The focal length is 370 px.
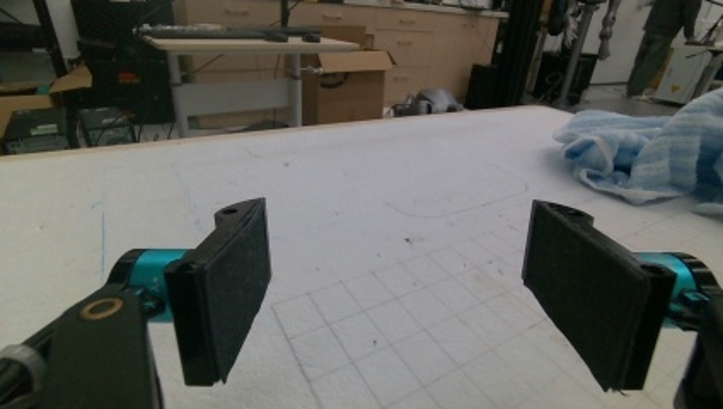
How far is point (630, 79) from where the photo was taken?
11.359 feet

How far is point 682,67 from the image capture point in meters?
3.19

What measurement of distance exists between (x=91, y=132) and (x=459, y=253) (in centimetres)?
156.9

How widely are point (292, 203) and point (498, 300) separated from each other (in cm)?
15.8

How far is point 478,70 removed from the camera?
8.747ft

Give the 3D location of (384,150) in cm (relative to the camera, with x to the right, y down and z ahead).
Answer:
(2.4, -5.7, 39.4)

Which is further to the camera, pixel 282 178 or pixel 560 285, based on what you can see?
pixel 282 178

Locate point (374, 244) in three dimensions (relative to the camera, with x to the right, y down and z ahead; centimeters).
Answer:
(0.8, 2.5, 23.7)

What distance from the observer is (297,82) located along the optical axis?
1902 mm

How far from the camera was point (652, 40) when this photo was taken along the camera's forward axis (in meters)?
3.10

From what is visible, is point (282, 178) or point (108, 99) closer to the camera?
point (282, 178)

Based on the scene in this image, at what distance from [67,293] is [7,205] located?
0.13m

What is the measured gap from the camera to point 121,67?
2036 millimetres

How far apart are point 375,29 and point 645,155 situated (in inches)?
91.52

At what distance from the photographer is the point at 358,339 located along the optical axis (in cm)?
16.7

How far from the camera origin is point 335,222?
25.8cm

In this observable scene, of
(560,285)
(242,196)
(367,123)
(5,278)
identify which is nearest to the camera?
(560,285)

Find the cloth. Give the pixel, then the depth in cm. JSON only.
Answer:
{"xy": [647, 154], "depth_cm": 32.0}
